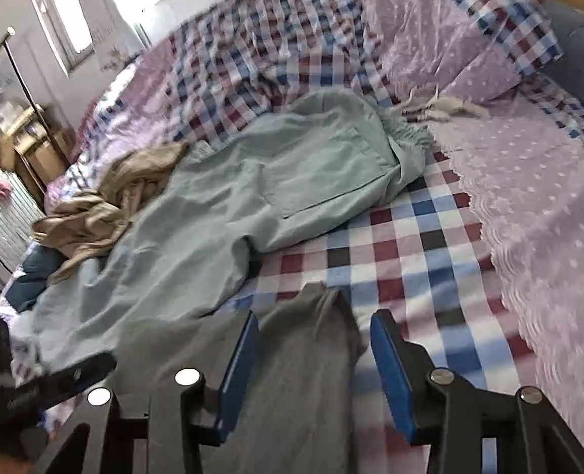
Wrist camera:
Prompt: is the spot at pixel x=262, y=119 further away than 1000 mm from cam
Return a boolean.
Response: False

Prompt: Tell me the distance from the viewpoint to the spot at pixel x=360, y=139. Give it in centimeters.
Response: 42.3

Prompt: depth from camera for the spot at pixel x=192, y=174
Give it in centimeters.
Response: 51.7

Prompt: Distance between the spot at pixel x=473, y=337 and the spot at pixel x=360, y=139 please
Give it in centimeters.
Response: 31.5

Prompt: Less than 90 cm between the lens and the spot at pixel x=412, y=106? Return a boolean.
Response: True

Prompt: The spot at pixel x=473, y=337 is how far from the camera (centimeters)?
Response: 19.9

